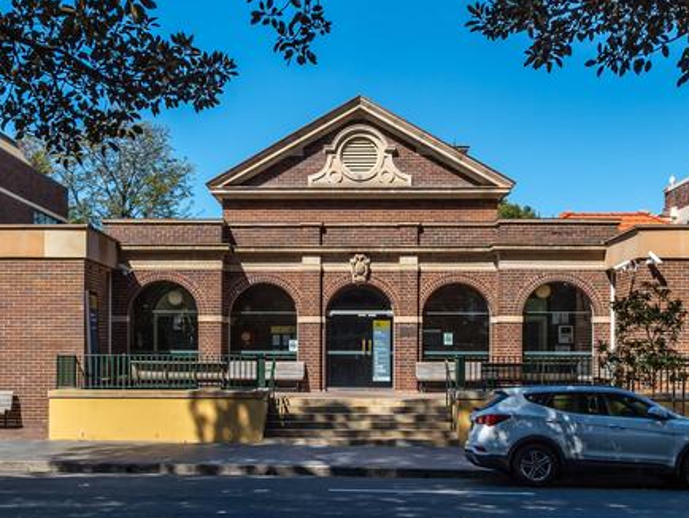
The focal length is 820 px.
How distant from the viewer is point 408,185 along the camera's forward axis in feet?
81.0

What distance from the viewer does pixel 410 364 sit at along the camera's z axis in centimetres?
2264

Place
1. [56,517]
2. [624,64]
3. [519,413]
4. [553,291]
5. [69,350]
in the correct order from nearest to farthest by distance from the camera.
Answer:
[624,64]
[56,517]
[519,413]
[69,350]
[553,291]

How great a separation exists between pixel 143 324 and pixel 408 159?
30.2ft

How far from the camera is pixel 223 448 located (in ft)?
53.7

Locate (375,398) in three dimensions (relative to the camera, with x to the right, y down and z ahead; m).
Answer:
(0.75, 3.35, 19.51)

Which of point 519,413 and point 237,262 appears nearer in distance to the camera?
point 519,413

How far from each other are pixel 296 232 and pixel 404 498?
42.8 ft

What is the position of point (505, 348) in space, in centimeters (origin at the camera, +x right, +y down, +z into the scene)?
(446, 248, 2231)

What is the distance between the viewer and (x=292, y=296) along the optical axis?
76.1 feet

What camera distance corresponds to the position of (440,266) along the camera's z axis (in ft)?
75.5

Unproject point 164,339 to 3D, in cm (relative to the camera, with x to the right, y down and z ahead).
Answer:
(-508, 228, 2334)

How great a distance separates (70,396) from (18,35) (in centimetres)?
1117

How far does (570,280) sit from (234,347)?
31.7ft

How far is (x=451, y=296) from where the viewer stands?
76.1 ft

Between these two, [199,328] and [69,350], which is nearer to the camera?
[69,350]

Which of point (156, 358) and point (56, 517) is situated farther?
point (156, 358)

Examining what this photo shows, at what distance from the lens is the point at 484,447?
1255 cm

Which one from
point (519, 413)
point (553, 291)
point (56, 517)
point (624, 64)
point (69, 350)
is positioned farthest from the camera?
point (553, 291)

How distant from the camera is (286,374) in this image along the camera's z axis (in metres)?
22.4

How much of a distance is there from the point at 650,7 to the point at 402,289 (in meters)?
16.4

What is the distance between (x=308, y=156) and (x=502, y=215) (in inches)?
1569

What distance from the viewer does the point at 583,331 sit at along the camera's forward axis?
74.2ft
